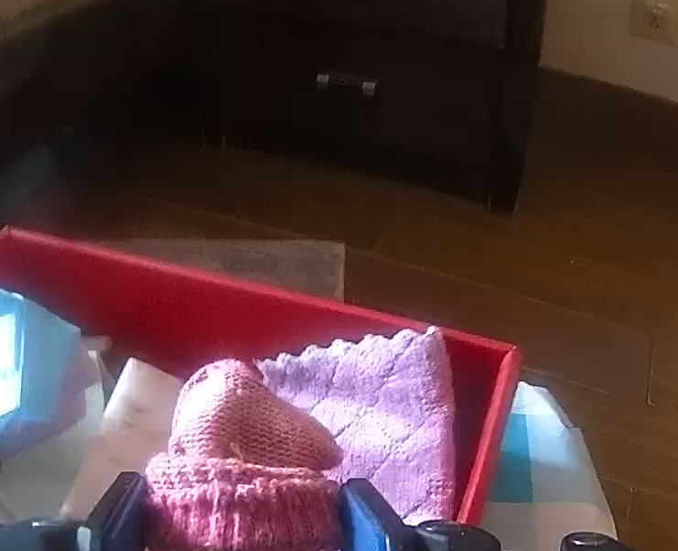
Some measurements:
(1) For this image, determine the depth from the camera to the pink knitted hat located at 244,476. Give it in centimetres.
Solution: About 12.4 cm
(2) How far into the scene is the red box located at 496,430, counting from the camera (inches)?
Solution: About 9.8 in
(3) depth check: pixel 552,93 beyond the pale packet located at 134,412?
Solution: Yes
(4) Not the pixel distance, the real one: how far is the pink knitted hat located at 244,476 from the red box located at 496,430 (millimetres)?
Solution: About 147 mm
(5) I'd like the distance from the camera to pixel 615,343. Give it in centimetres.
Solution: About 79.2 cm
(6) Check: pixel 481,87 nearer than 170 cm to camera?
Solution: Yes
